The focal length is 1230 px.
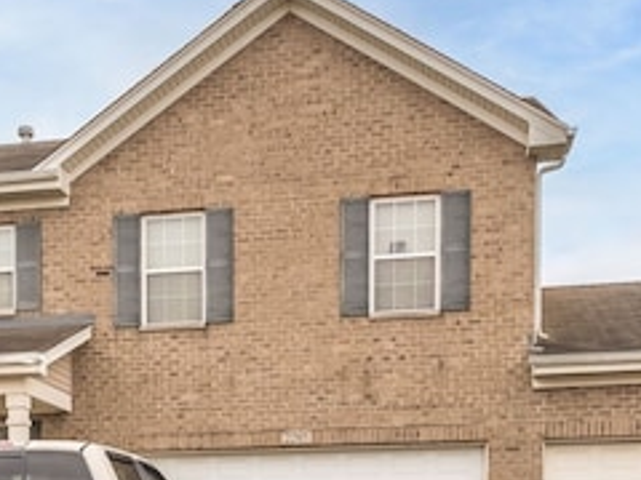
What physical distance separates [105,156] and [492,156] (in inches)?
208

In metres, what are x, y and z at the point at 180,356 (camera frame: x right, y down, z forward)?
(-1.93, 1.61, 16.95)

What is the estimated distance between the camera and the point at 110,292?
1716 cm

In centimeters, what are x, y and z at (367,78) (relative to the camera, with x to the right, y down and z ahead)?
(60, -219, 1711)

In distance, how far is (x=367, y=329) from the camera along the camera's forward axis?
55.0 ft

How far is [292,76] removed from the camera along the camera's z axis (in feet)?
56.5

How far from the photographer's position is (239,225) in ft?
56.0

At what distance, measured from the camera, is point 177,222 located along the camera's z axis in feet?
56.7

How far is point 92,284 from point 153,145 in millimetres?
2155

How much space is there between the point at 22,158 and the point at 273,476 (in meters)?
6.61

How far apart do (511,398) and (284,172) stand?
4.23 meters

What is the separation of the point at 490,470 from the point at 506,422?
2.17ft

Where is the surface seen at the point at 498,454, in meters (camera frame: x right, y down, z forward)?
(2.26, 2.79, 16.49)

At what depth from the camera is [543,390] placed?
16497 mm

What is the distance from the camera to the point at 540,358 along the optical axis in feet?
53.4

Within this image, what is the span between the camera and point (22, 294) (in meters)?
17.3

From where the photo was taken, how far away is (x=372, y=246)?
16936 mm

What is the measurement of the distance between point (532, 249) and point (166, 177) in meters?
5.00
